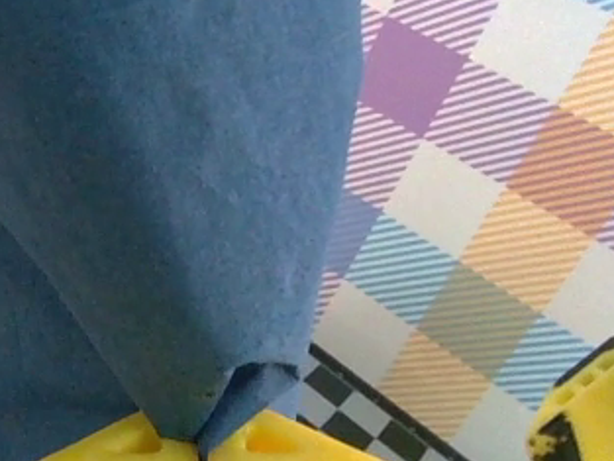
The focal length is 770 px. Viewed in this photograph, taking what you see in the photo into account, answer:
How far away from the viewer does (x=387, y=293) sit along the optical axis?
0.82 m

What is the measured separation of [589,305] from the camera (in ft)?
2.44

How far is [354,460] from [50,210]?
0.129ft

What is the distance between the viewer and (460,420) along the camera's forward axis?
2.707 feet

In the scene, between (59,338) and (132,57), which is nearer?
(132,57)

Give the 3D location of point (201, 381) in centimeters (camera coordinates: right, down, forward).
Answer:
(-1.2, 1.6, 8.4)

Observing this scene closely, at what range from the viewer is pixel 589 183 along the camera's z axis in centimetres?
71.7

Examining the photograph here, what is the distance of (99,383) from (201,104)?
0.05m

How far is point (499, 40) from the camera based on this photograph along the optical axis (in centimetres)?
71.6

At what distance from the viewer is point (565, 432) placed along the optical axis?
333 millimetres

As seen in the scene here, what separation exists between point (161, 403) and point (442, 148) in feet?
2.30

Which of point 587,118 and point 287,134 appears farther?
point 587,118

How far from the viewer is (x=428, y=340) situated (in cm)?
81.8

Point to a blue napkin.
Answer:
(34, 77)

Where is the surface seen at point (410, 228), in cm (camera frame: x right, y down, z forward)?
(10.1, -0.3, 79.7)

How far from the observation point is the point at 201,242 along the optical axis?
0.08 m

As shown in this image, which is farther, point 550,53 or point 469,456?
point 469,456

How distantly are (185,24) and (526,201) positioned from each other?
0.70 metres
